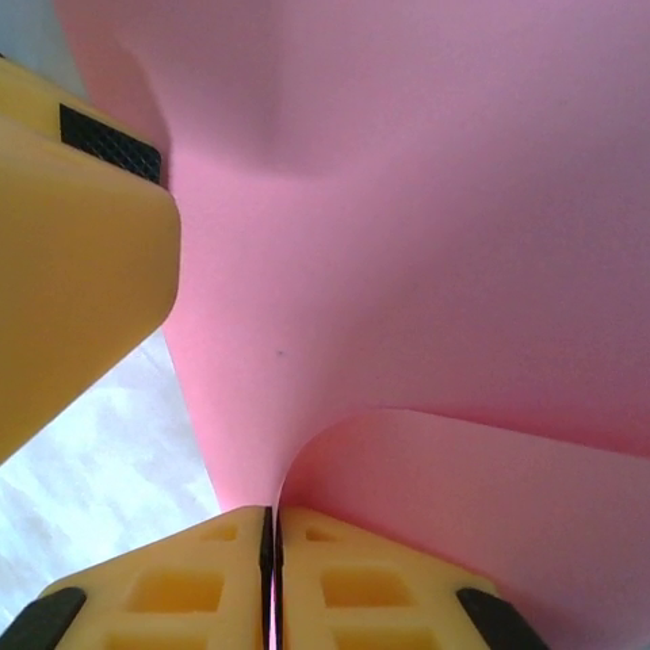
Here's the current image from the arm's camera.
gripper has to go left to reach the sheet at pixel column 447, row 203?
no
